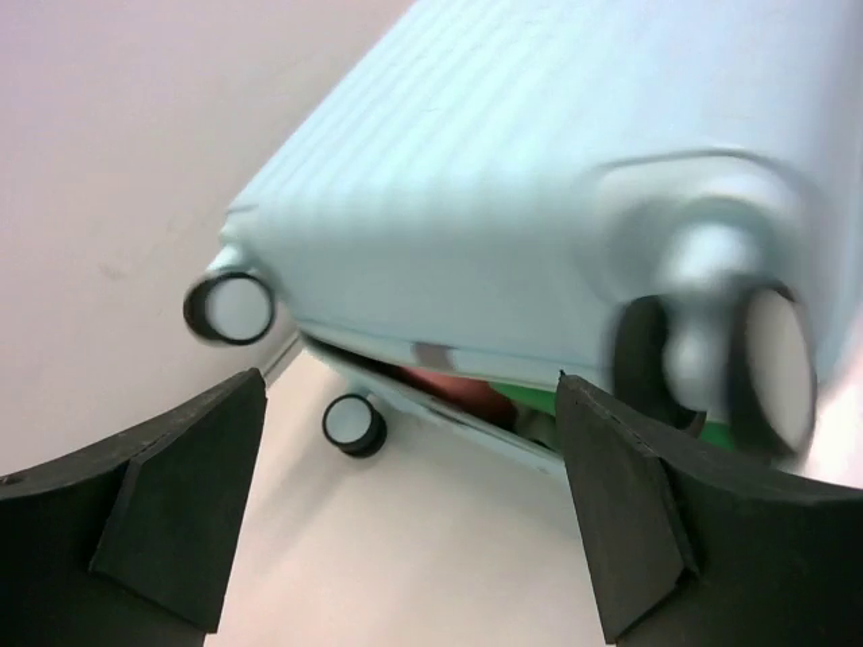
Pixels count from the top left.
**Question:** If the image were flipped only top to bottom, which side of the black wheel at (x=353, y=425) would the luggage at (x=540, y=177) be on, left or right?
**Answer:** right

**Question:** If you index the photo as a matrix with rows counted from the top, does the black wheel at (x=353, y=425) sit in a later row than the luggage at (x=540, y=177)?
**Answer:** yes

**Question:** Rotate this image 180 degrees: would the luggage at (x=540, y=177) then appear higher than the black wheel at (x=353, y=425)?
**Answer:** no

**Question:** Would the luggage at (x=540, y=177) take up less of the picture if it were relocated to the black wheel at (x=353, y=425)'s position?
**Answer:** yes

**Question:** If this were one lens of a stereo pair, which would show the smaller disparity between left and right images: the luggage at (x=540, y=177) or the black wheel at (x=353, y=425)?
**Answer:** the black wheel

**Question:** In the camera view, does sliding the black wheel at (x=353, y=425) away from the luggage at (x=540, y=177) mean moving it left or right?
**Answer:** left

